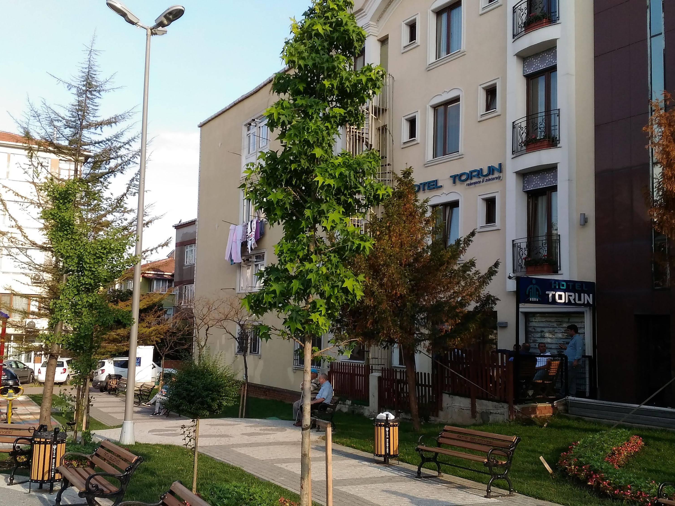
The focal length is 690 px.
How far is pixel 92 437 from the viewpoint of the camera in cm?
1482

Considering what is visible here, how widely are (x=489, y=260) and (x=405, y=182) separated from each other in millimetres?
5687

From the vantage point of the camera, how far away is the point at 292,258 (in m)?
7.45

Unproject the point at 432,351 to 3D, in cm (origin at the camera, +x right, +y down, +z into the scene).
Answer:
(222, 232, 1612)

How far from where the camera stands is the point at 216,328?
36.2m

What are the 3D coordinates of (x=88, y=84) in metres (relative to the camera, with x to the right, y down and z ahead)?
(-8.82, -5.99, 24.33)

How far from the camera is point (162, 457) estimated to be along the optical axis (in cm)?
1256

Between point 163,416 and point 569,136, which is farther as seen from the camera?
point 163,416

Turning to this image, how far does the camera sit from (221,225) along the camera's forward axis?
120ft

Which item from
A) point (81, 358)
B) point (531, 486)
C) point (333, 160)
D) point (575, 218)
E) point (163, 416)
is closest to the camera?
point (333, 160)

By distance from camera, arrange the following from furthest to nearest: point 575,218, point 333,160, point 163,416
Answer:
point 163,416 > point 575,218 > point 333,160

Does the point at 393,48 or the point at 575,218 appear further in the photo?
the point at 393,48

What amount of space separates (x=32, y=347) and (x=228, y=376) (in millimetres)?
11831

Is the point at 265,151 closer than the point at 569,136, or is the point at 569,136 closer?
the point at 265,151

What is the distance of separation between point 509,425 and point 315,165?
9707 millimetres

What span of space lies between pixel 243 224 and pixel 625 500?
1030 inches

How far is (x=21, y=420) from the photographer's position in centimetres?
2145

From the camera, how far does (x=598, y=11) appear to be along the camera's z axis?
1811 centimetres

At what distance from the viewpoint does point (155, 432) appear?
56.5ft

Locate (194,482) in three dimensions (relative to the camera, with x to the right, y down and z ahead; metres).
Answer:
(-1.90, 3.04, 9.11)

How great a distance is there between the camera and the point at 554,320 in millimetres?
18719

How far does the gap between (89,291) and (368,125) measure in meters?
14.4

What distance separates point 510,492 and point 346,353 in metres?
3.48
